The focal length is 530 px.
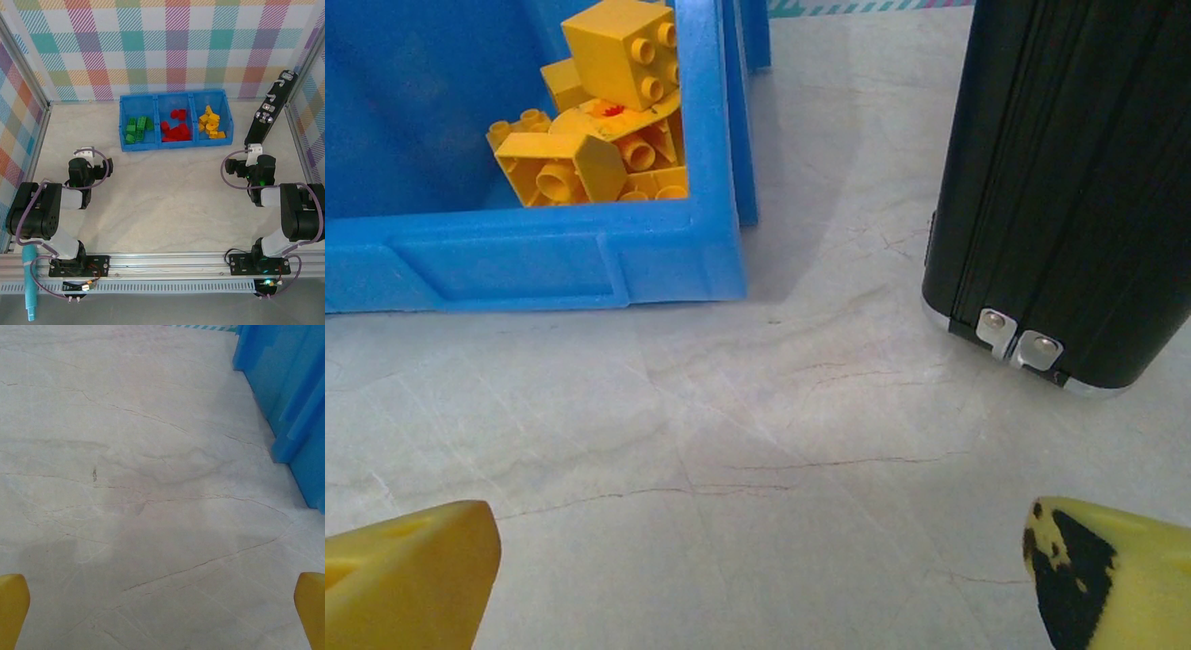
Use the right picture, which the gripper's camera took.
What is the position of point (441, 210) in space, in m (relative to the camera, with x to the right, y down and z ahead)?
(-0.135, -0.051, 0.230)

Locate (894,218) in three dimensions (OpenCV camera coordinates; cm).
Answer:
(6.1, -4.6, 22.6)

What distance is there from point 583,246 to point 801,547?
110 millimetres

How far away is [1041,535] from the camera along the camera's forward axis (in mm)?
89

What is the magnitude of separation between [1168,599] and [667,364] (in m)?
0.153

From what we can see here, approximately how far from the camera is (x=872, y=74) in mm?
301

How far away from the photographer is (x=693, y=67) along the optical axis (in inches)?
5.43

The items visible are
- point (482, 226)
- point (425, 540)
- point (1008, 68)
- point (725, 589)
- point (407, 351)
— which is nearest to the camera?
point (425, 540)

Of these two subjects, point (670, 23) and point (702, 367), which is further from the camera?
point (670, 23)

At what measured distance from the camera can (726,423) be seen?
6.93 inches

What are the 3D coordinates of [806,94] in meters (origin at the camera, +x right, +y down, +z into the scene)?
(0.031, -0.129, 0.295)

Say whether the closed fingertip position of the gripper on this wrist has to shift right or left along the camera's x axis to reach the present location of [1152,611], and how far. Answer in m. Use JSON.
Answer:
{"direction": "right", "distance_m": 0.048}

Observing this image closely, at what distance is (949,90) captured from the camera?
11.13 inches

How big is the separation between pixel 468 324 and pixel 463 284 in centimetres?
4.1

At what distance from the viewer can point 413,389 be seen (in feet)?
0.653

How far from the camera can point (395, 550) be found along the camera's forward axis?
7.2 cm

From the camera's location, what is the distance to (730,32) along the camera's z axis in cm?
14.8

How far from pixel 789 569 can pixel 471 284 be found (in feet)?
0.454

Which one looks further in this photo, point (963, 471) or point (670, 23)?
point (670, 23)

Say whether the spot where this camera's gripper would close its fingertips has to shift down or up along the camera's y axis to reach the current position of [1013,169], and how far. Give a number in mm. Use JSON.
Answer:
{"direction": "up", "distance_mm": 71}

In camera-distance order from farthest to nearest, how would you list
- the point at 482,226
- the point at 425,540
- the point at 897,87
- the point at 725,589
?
1. the point at 897,87
2. the point at 482,226
3. the point at 725,589
4. the point at 425,540

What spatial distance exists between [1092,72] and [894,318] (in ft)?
0.353

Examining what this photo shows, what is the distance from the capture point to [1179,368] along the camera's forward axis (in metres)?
0.170

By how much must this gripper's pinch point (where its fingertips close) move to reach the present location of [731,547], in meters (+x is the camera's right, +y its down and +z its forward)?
(-0.007, 0.028, 0.058)

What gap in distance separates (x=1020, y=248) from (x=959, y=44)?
0.238 metres

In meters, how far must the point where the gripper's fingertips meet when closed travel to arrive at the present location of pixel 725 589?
0.064

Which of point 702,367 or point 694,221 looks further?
point 702,367
